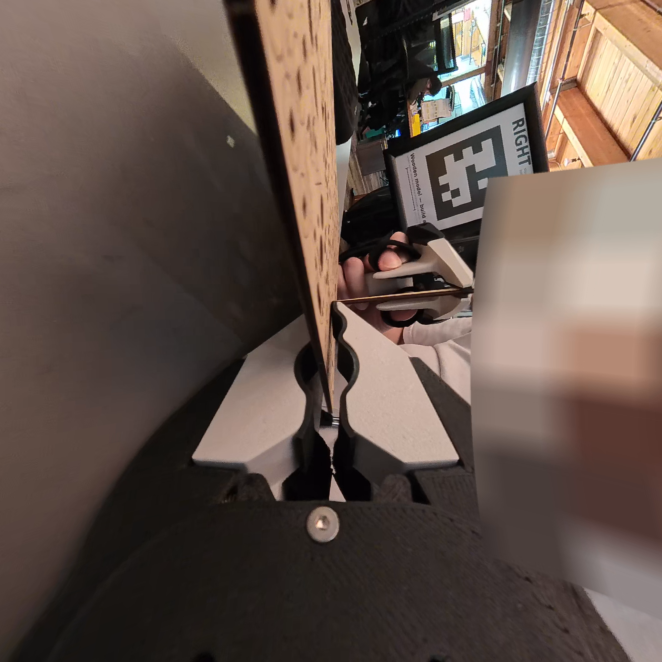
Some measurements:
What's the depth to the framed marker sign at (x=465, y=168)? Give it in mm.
Approximately 624 mm.
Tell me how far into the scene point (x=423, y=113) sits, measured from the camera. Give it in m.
Approximately 4.581 m.
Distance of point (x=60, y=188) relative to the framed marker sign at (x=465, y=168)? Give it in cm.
Approximately 74.8 cm.
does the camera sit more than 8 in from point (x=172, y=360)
No.
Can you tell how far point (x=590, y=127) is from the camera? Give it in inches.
Approximately 175.8 in.
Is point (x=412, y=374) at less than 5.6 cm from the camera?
No.
